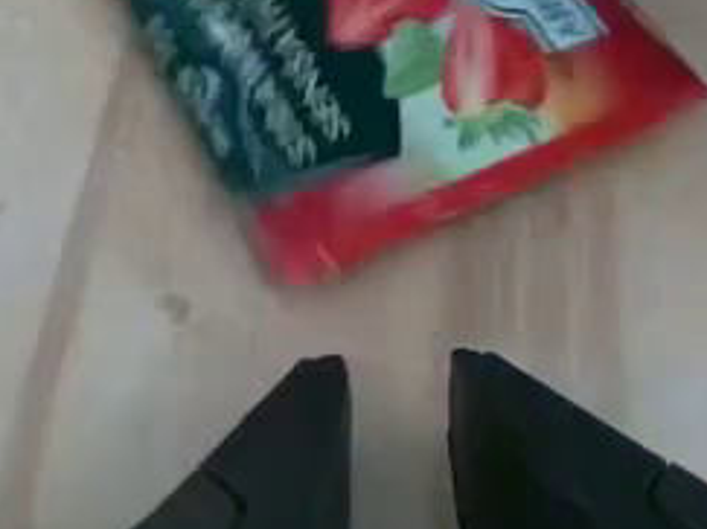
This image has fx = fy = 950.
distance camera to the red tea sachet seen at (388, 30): 0.128 meters
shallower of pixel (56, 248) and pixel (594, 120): pixel (56, 248)
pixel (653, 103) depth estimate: 0.134 meters
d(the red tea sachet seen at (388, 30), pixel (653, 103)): 0.039 meters
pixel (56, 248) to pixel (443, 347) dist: 0.047 meters
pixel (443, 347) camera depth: 0.115 meters
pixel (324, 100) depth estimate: 0.121 meters
